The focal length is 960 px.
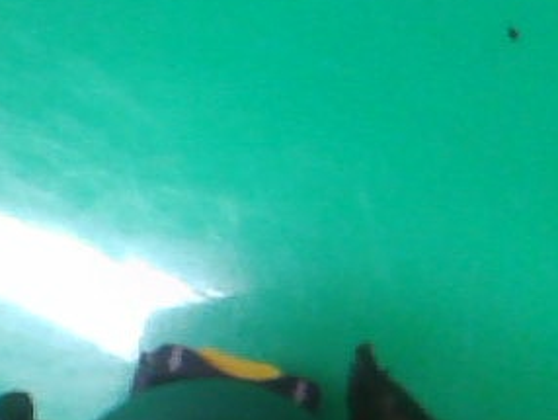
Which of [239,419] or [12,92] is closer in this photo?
[239,419]

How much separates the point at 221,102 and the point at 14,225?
0.154 ft

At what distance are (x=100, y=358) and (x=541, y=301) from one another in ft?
0.274

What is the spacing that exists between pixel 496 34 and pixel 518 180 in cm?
2.9

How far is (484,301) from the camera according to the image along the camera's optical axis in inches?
7.32

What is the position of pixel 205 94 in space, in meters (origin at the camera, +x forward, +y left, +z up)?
(0.189, 0.014, 0.023)

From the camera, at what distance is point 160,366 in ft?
0.376

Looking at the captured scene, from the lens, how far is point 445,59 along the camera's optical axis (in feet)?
0.628

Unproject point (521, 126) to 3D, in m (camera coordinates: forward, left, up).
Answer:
(0.190, -0.046, 0.016)

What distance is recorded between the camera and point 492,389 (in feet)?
0.602

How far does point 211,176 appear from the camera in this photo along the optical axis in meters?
0.187

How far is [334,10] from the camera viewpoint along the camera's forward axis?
19.2 centimetres

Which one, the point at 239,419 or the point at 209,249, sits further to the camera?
the point at 209,249

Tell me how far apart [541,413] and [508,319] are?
18mm

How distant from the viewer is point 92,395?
0.587 feet

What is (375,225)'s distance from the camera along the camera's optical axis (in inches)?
7.38

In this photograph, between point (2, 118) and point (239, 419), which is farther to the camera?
point (2, 118)

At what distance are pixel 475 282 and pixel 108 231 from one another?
0.231ft

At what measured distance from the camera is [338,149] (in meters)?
0.189

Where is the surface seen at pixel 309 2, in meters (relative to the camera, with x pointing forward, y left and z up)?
(0.192, -0.006, 0.041)
